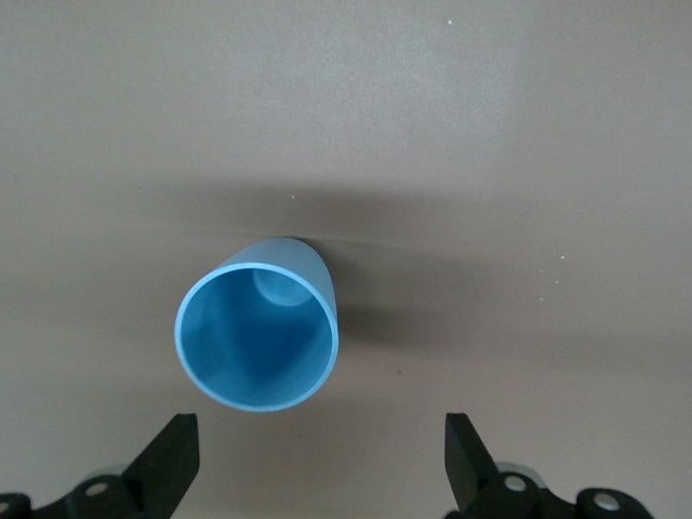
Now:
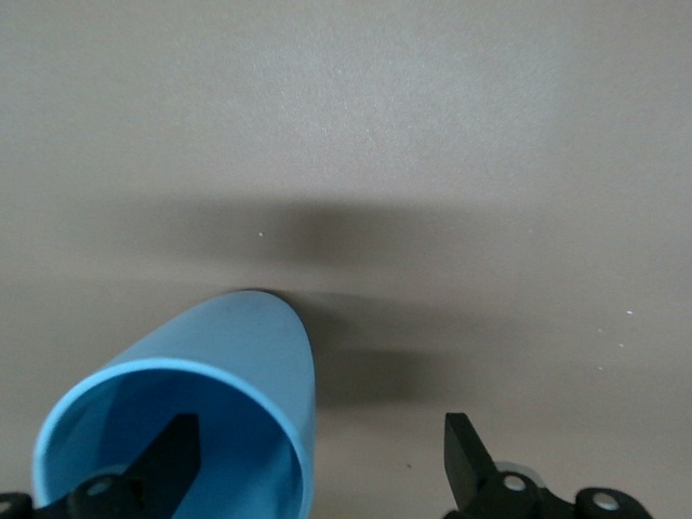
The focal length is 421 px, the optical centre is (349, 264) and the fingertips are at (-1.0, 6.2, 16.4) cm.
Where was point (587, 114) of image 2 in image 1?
[532, 110]
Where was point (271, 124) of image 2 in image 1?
[301, 117]
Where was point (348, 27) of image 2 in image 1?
[358, 45]
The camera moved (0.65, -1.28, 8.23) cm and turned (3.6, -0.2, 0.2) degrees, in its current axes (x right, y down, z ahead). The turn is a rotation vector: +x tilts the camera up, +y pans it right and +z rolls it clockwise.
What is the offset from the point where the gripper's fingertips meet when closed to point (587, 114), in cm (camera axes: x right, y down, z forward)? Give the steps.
Same point in image 1: (532, 110)
Lens distortion: small
Without the rotation = (532, 110) rotated by (-3.6, 0.2, -0.2) degrees = (529, 139)
Disparity in x = 529 - 587 = -58 px
Pixels from centre = 529 - 349 = 180 px
Depth = (focal length * move right - pixels from centre * move ahead) / disparity = (421 * 0.65 - 180 * 8.23) / (-58) = (273.65 - 1481.4) / (-58) = -1207.75 / (-58) = 20.8 cm
Right of the camera: about 11.9 cm
Down from the camera: about -7.6 cm
Offset = (right, down, depth) - fingertips = (11.9, -7.6, 20.8) - (-1.0, 6.2, 16.4) = (12.9, -13.8, 4.4) cm
If I closed now, would that point be between the fingertips? no
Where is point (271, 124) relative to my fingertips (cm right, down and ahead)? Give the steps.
Same point in image 1: (301, 117)
Lens distortion: small
Without the rotation = (301, 117) rotated by (-3.6, 0.2, -0.2) degrees = (303, 146)
Disparity in x = 303 - 271 = 32 px
Pixels from centre = 303 - 349 = -46 px
Depth = (focal length * move right - pixels from centre * move ahead) / disparity = (421 * 0.65 - (-46) * 8.23) / 32 = (273.65 - (-378.58)) / 32 = 652.23 / 32 = 20.4 cm
Right of the camera = (x - centre x) * depth / focal length = (271 - 349) * 20.4 / 421 = -3.8 cm
Down from the camera = (y - centre y) * depth / focal length = (124 - 264) * 20.4 / 421 = -6.8 cm
Offset = (right, down, depth) - fingertips = (-3.8, -6.8, 20.4) - (-1.0, 6.2, 16.4) = (-2.8, -13.0, 4.0) cm
If I closed now, would that point be between the fingertips? no
